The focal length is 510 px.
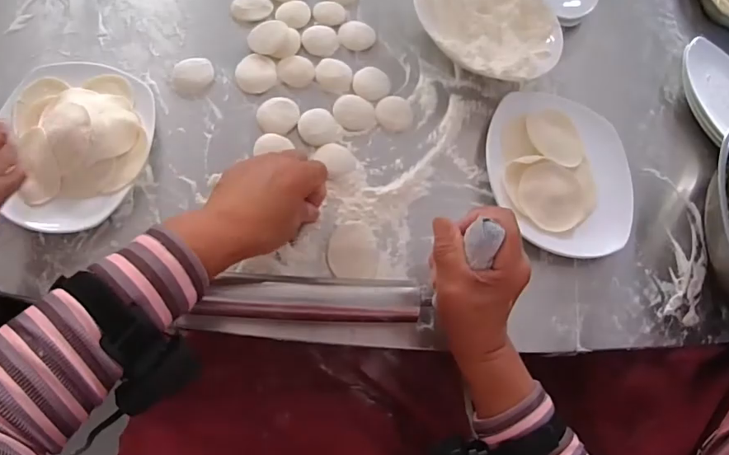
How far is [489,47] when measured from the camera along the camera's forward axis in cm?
51.7

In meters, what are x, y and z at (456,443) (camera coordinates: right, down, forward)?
(0.077, 0.175, 0.382)

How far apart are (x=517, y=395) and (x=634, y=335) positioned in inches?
7.77

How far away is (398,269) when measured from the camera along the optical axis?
45.3 centimetres

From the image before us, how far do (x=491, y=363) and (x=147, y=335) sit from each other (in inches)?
9.76

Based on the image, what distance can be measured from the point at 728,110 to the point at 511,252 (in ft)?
1.733

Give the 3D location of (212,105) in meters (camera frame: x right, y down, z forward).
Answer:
(-0.150, -0.120, 0.475)

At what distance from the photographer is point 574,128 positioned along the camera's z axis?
0.527 meters

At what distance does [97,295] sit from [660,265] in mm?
558

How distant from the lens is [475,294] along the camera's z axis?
352 millimetres

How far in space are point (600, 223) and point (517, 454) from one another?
255mm

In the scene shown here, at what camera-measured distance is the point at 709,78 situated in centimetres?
60.3

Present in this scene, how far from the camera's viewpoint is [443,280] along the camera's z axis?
14.27 inches

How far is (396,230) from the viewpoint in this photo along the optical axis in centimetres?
46.4

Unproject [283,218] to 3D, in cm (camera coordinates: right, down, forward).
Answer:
(-6.1, -0.7, 37.8)

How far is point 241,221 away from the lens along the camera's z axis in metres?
0.347

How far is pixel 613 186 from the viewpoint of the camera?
1.680 ft
